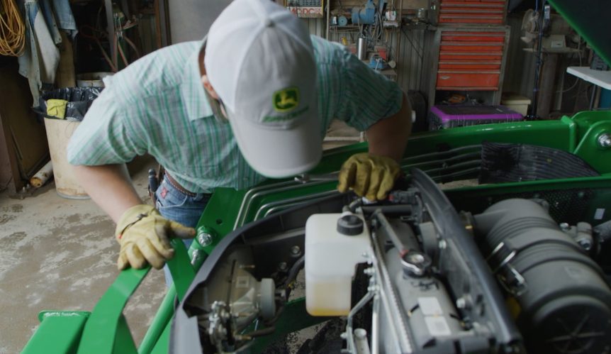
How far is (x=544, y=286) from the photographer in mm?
773

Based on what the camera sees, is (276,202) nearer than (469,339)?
No

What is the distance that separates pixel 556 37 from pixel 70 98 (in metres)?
4.03

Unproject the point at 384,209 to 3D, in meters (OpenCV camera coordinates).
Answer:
(0.18, 0.08, 1.10)

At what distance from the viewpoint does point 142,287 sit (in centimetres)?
248

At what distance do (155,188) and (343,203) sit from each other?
3.03 ft

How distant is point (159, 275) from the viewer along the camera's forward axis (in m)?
2.59

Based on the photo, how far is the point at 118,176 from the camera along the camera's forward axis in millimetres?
1342

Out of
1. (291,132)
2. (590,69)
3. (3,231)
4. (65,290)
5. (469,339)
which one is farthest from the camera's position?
(590,69)

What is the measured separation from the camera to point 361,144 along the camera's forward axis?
60.8 inches

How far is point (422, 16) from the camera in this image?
429cm

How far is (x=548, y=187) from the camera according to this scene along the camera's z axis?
130 centimetres

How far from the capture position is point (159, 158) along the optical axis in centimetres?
134

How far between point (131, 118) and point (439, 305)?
2.76 ft

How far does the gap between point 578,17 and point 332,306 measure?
0.87m

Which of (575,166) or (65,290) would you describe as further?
(65,290)

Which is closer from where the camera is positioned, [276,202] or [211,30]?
[211,30]

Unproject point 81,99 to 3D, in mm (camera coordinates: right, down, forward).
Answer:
(-1602, -552, 3393)

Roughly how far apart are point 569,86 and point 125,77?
15.8 ft

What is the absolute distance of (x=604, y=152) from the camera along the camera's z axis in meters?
1.60

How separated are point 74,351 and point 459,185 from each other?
2.91 metres

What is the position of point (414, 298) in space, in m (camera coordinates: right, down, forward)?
(0.18, 0.20, 0.80)

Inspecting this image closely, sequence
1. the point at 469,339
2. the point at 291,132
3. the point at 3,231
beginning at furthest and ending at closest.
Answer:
the point at 3,231 > the point at 291,132 > the point at 469,339
